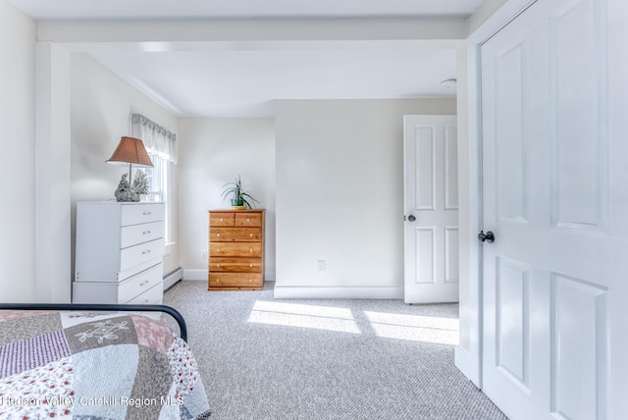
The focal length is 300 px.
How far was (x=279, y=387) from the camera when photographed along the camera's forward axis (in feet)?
6.05

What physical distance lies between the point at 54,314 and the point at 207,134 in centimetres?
340

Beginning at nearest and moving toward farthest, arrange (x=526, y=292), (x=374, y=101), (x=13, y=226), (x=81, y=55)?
(x=526, y=292) → (x=13, y=226) → (x=81, y=55) → (x=374, y=101)

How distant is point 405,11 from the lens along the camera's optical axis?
186 centimetres

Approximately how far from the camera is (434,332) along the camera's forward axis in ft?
8.65

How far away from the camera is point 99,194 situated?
263 centimetres

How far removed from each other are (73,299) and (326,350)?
183 cm

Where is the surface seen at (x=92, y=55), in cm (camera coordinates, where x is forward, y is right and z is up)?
(251, -184, 128)

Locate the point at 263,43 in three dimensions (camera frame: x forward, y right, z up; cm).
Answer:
(197, -33, 108)

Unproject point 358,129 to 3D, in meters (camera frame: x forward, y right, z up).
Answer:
(3.52, 0.52, 0.95)

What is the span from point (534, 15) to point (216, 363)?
2696mm

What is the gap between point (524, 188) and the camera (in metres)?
1.48

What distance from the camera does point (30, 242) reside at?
188 centimetres

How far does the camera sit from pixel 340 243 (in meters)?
3.56

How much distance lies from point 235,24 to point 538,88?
5.73 ft

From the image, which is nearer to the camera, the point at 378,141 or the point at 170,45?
the point at 170,45

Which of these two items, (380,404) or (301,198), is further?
(301,198)

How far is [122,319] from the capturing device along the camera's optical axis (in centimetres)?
114

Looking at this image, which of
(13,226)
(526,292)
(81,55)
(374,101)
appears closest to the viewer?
(526,292)

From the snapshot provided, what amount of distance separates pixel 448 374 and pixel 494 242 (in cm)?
94

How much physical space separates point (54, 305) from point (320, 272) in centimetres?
253

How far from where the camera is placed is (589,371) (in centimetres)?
114

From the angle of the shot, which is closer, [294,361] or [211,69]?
[294,361]
